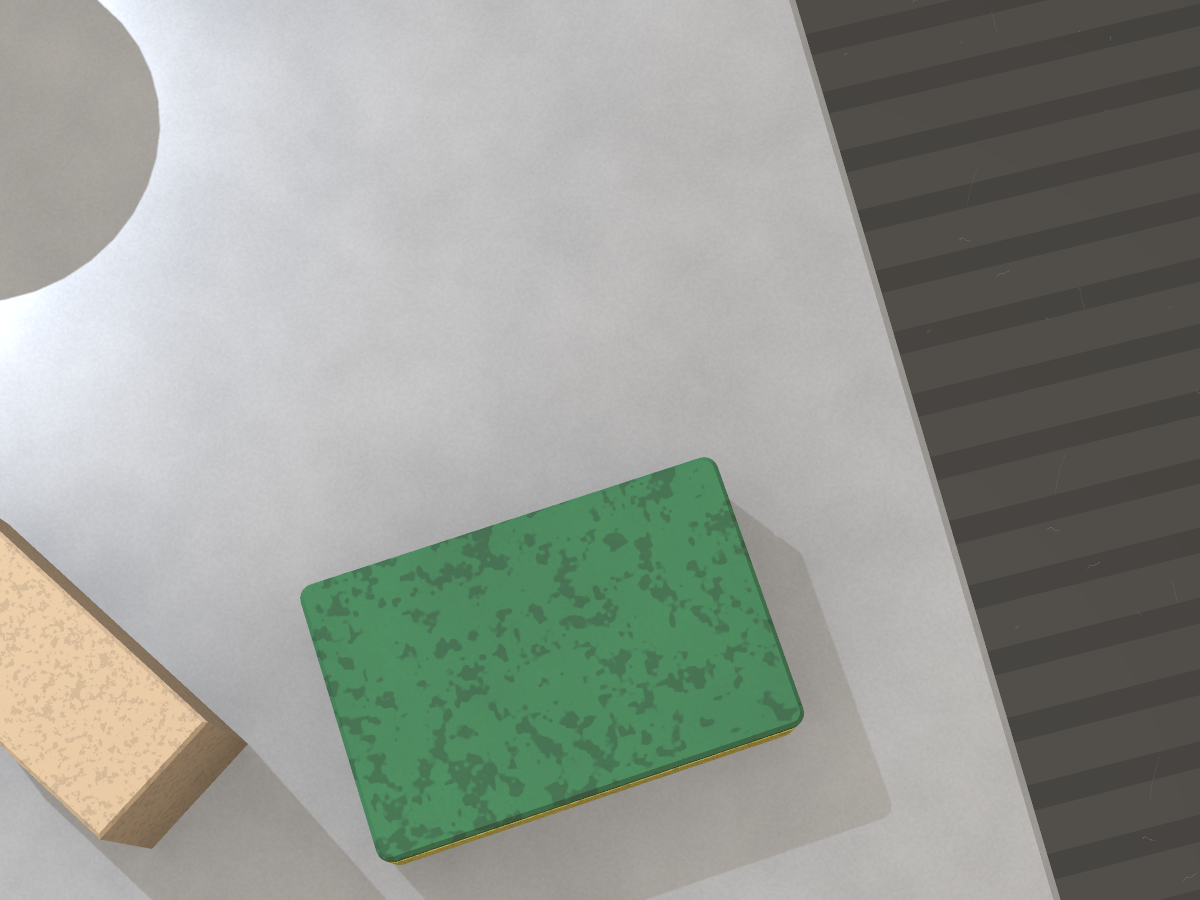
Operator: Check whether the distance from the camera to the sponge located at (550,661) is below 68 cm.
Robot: Yep.
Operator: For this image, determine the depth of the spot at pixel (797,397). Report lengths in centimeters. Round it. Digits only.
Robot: 49
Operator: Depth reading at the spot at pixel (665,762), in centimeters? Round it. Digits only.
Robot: 45
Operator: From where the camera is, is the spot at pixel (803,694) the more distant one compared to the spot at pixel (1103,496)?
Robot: Nope.
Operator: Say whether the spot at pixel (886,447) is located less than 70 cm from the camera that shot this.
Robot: Yep.
